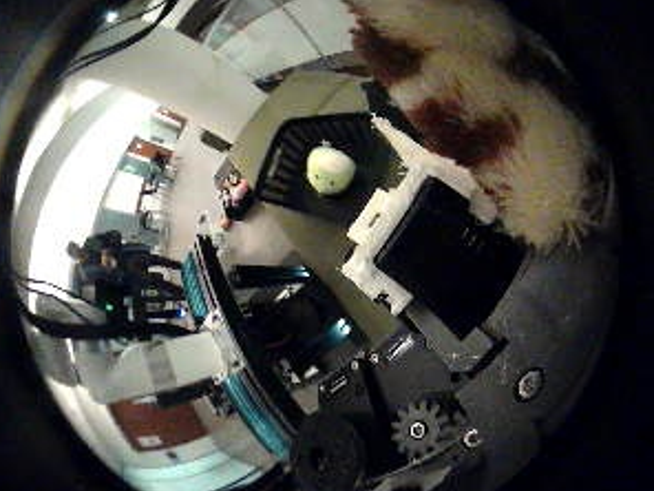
how far between the surface at (x=237, y=200) and the surface at (x=188, y=244) 171.4 cm
What distance is the surface at (x=321, y=237) from the camera at? 53.2 cm
nearer the camera? the surface at (x=188, y=244) or the surface at (x=237, y=200) the surface at (x=237, y=200)
Determine the additional camera distance of the surface at (x=248, y=140) over the surface at (x=292, y=233). 23.9 cm
Check: the surface at (x=193, y=341) nearer than 10 cm to camera? no
From this vantage point, how far off is the surface at (x=301, y=93)? 67.7 cm
What's the length of the vector from the surface at (x=193, y=341) to the surface at (x=321, y=237)? 44.9 cm
dist the surface at (x=248, y=140) to the surface at (x=292, y=233)? 72.8 cm
